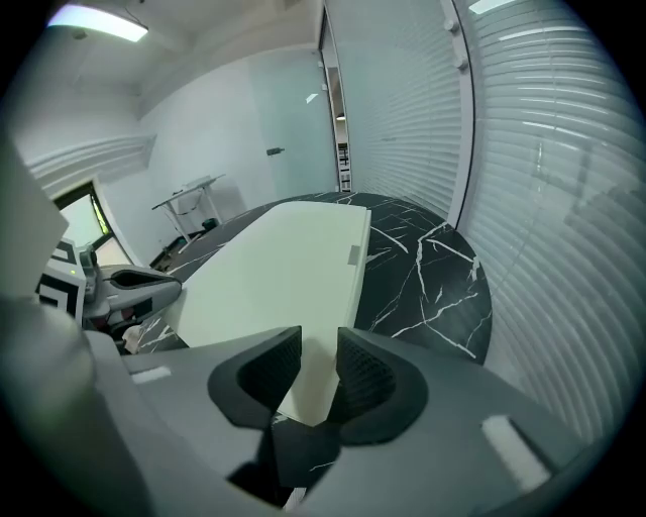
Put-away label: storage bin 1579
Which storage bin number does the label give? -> The label gives storage bin 1579.
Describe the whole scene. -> A gripper is next to a long, flat, pale panel that lies over a dark surface with white marble-like veins. The room around it has white walls, and there are glass panels with slatted blinds on the right. A small desk with thin legs stands farther back on the left.
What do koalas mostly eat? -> Eucalyptus leaves
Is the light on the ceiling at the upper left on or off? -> The ceiling light is on.
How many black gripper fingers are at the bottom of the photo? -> Two fingers
What distance is the table at (435, 272) from the camera at? Use feet. Tell me briefly. -> Roughly 0.7 feet from the viewpoint.
